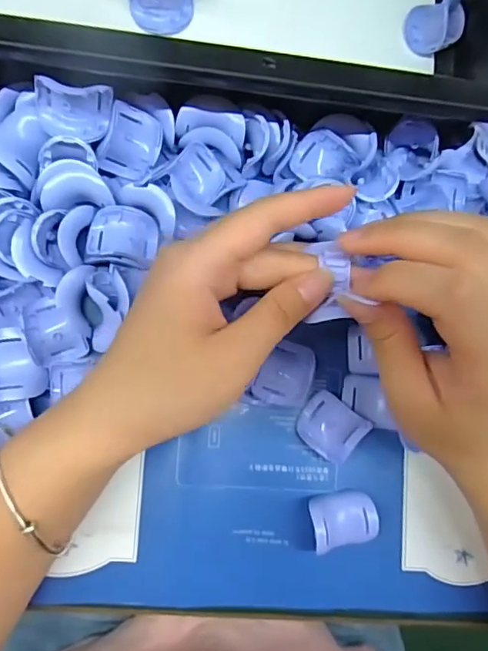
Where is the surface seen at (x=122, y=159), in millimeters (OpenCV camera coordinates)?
(-68, -93, 299)

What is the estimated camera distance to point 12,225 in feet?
0.896

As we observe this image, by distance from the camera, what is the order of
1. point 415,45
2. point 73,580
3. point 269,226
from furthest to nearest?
point 415,45 → point 73,580 → point 269,226

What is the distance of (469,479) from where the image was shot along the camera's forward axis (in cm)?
24.9

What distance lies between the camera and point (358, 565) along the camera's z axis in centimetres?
30.2

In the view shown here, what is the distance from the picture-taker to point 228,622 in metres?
0.366

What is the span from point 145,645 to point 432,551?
0.194 meters

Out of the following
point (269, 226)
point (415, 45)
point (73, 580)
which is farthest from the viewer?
point (415, 45)

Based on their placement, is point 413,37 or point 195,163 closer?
point 195,163

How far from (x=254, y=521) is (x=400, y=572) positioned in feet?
0.289

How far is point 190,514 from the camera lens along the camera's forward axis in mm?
300

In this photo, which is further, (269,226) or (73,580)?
(73,580)

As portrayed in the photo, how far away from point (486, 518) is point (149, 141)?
0.865ft

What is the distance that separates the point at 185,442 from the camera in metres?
0.302

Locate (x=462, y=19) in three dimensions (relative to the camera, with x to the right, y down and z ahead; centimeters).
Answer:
(13.3, -18.6, 32.7)

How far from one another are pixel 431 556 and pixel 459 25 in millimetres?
317

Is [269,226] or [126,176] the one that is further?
[126,176]

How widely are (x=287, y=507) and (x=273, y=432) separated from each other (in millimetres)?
43

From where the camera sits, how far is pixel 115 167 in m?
0.300

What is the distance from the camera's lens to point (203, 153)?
0.301m

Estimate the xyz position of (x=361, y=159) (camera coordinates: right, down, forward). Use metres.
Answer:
(0.067, -0.094, 0.304)

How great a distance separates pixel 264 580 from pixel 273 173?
23.1 centimetres

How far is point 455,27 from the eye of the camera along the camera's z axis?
328mm
